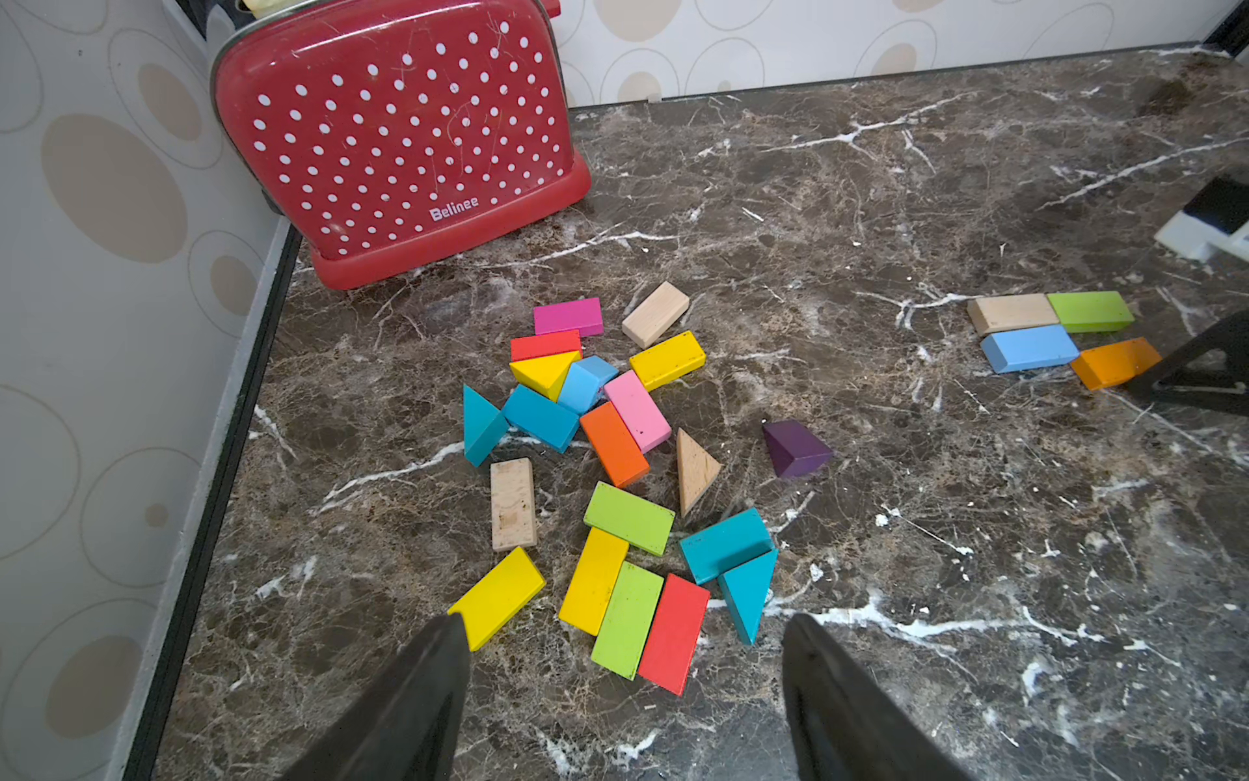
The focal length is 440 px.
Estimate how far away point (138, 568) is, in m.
0.343
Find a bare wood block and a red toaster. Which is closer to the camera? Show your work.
Bare wood block: pixel (665, 304), depth ≈ 39.1 cm
Red toaster: pixel (392, 109), depth ≈ 32.0 cm
Depths: 32.0 < 39.1
Closer to the camera: red toaster
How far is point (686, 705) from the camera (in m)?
0.275
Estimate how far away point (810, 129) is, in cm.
50.4
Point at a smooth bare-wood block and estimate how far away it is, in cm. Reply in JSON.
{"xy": [514, 527], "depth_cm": 31.3}
